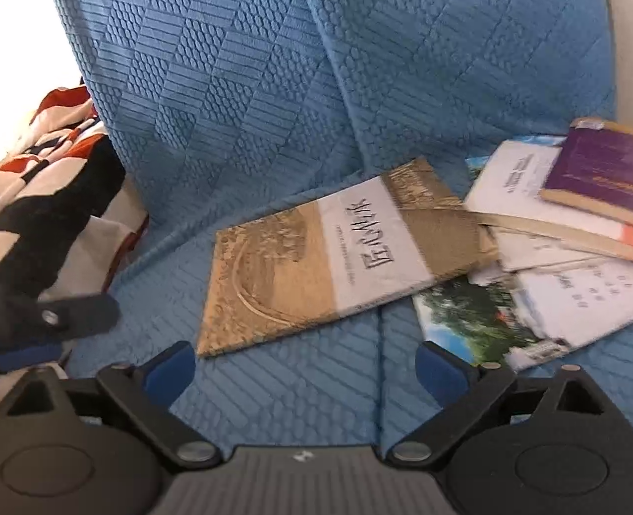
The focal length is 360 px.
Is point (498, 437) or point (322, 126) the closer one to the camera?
point (498, 437)

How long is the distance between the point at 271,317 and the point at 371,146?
239 mm

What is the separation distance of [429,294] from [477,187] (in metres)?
0.141

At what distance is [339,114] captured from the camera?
1.398 feet

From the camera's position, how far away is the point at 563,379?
2.82 inches

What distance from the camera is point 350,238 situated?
35.8cm

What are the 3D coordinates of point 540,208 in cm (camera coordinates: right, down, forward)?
(20.8, -4.5, 29.0)

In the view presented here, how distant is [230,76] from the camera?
41.8cm

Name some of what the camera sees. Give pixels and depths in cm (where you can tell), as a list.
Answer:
- white book [508,184]: 33.3 cm
- landscape booklet [473,313]: 25.0 cm
- purple book [622,174]

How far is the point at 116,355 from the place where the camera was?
0.343m

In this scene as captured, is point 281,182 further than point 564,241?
Yes

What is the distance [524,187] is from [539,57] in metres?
0.177

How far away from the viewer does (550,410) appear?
0.060 meters

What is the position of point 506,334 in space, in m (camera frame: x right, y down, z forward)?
(0.133, 0.054, 0.226)

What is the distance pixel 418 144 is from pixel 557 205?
18.8cm

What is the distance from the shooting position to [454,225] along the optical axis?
12.72 inches

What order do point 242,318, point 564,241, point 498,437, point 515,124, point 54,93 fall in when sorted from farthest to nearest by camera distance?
point 54,93, point 515,124, point 242,318, point 564,241, point 498,437

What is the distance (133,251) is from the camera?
1.635 feet
